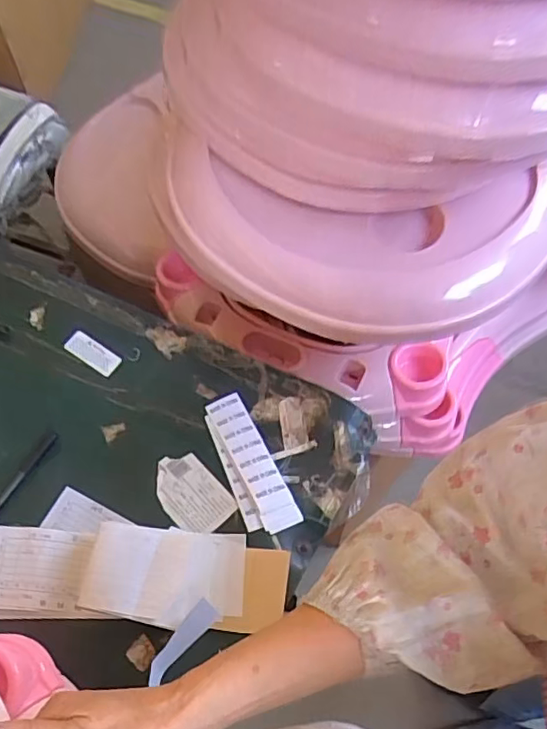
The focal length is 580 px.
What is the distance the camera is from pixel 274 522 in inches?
23.23

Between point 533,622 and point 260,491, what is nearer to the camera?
point 533,622

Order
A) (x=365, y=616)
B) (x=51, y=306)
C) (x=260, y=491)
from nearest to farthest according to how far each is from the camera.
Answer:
(x=365, y=616) → (x=260, y=491) → (x=51, y=306)

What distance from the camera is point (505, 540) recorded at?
341 mm

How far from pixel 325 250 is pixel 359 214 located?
0.151 ft

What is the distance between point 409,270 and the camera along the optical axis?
62.6 cm

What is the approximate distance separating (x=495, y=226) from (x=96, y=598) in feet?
1.694

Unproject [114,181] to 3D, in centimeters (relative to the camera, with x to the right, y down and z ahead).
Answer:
(-27.2, -26.3, 112.1)

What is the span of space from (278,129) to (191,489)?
33.7 cm

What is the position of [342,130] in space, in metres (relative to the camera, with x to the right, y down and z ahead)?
(0.053, -0.167, 0.581)

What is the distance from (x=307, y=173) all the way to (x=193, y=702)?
19.61 inches

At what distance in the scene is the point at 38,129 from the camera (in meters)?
1.169

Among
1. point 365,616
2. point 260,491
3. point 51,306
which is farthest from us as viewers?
point 51,306

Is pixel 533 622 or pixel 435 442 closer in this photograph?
pixel 533 622

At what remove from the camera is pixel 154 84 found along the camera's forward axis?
3.685 ft

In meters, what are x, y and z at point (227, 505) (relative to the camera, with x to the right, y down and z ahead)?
(-0.050, 0.155, 0.606)

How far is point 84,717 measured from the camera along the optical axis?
0.933 feet

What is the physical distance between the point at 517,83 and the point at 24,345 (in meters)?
0.524

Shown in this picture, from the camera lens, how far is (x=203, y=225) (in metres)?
0.670

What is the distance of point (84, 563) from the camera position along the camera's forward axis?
22.20 inches

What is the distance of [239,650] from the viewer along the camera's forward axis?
32.5 cm

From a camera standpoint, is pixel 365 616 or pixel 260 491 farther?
pixel 260 491

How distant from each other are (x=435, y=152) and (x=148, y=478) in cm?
39.3
